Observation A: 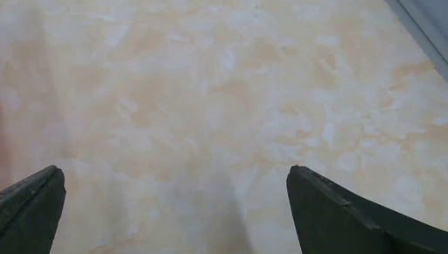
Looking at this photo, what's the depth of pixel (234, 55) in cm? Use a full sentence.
Pixel (234, 55) is at a depth of 27 centimeters.
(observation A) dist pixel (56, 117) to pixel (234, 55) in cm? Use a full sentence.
The direct distance between pixel (56, 117) and pixel (234, 55) works out to 13 centimeters.
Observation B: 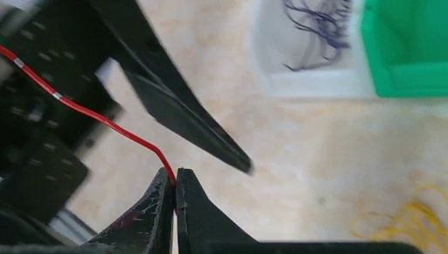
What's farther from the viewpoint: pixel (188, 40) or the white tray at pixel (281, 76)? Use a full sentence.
Of pixel (188, 40) and the white tray at pixel (281, 76), the camera is farther from pixel (188, 40).
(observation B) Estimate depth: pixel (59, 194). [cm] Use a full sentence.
The distance between the camera and pixel (59, 194) comes out to 20 centimeters.
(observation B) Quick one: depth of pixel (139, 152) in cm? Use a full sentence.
The range from the camera to pixel (139, 152) is 60 centimeters.
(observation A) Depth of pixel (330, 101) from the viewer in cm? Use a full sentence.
The camera depth at pixel (330, 101) is 26 centimeters.
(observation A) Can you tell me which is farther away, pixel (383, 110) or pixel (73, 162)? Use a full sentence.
Comparing how far pixel (383, 110) and pixel (73, 162) are from the camera, the farther is pixel (383, 110).
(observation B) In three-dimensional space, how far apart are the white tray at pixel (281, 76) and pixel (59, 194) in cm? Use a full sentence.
The white tray at pixel (281, 76) and pixel (59, 194) sit about 26 centimeters from each other.
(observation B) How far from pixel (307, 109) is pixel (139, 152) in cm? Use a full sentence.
The vector from pixel (139, 152) to pixel (307, 109) has a length of 30 centimeters.
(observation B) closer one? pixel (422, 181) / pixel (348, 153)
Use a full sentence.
Comparing how far pixel (422, 181) and pixel (348, 153) are from the camera, the nearer is pixel (422, 181).
